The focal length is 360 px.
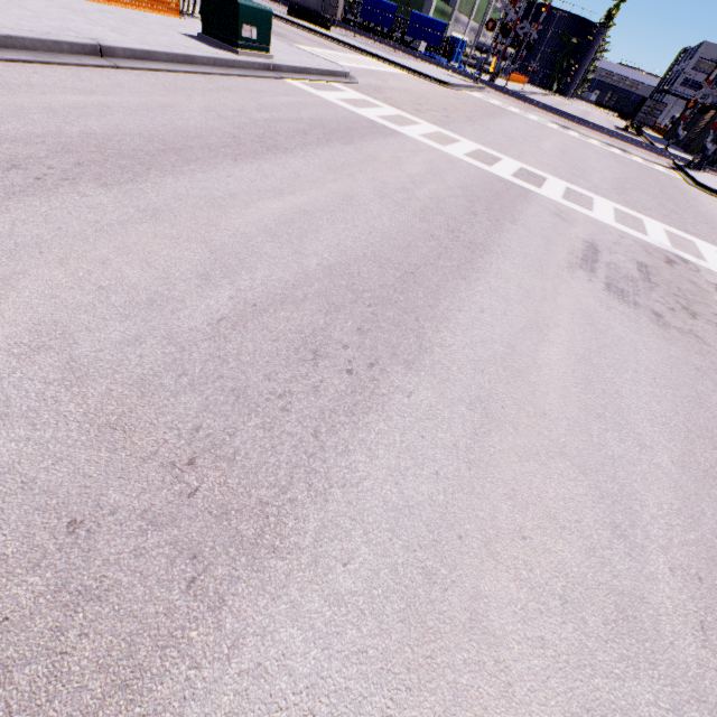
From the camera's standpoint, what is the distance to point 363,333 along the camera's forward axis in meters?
3.23

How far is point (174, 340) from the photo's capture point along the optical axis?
261 centimetres

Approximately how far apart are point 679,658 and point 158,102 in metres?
9.03

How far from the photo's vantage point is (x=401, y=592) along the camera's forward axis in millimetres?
1839

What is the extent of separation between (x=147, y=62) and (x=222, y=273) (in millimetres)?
7674

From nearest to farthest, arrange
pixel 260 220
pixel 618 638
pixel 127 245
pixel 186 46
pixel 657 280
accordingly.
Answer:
pixel 618 638 < pixel 127 245 < pixel 260 220 < pixel 657 280 < pixel 186 46

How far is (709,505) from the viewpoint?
9.36 feet

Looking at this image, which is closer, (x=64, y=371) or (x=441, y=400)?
(x=64, y=371)

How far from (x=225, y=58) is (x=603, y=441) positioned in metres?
11.6

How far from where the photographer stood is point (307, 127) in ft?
24.9

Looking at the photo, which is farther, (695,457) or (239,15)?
(239,15)

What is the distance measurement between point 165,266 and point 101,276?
1.59ft

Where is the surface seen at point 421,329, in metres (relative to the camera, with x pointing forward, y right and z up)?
(3.50, 0.62, 0.28)

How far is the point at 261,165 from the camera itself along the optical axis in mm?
5406

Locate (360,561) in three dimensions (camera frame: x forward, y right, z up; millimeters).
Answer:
(1888, 9, -1071)

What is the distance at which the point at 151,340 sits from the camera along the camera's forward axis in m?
2.55

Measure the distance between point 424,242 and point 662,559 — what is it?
4.08 metres

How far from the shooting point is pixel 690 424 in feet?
11.8

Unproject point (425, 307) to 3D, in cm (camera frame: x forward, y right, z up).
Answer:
(381, 71, 54)

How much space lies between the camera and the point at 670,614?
7.00ft

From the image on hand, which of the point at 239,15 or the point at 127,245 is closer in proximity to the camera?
the point at 127,245

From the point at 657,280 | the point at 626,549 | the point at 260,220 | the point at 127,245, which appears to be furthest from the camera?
the point at 657,280

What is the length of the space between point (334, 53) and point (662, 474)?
959 inches
